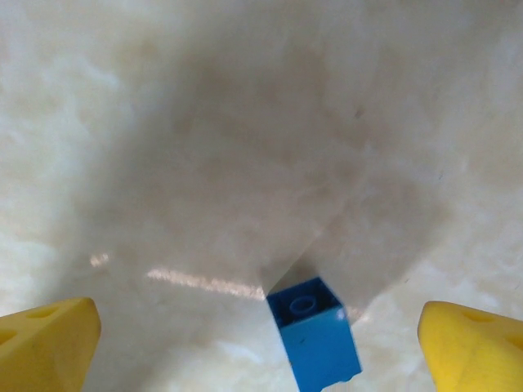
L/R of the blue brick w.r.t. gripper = Right
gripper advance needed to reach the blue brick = 4.0 cm
